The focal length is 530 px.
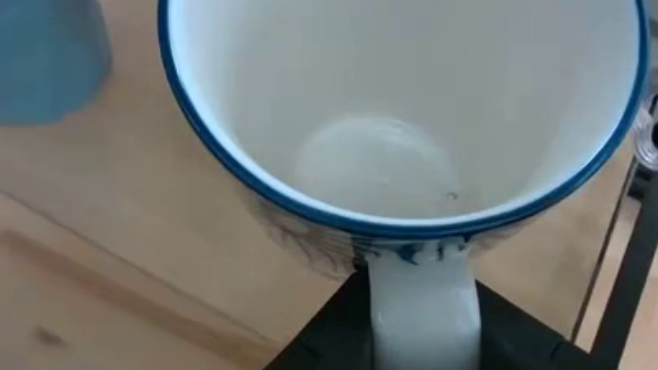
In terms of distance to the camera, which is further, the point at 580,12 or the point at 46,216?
the point at 46,216

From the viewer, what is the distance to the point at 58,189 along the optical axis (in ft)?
0.748

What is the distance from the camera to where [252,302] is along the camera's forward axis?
0.211 m

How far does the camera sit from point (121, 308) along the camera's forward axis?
350mm

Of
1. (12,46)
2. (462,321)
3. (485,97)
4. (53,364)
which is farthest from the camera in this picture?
(53,364)

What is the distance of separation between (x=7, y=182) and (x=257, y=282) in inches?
4.40

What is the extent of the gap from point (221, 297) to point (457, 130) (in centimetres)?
12.2

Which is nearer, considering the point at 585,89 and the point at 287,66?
the point at 585,89

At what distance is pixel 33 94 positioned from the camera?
21.8cm

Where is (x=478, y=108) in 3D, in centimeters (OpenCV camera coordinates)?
(3.7, -1.9, 12.8)

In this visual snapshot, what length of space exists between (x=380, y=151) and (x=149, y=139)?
0.431 feet

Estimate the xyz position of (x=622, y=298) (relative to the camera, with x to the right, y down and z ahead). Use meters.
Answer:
(0.105, 0.041, 0.179)

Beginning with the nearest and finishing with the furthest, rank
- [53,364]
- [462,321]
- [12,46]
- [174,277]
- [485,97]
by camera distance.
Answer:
[462,321] → [485,97] → [12,46] → [174,277] → [53,364]

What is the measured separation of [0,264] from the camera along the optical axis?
1.180 ft

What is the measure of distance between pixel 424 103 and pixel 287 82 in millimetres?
36

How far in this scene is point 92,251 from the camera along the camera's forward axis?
0.366 m

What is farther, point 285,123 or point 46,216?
point 46,216

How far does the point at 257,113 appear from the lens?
0.124m

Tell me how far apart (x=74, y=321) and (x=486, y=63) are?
0.320 m

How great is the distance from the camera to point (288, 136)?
0.139 metres

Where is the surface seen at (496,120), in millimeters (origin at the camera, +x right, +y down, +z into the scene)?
(40, -15, 124)

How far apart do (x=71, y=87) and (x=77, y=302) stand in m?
0.177

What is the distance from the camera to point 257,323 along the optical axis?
0.208 m
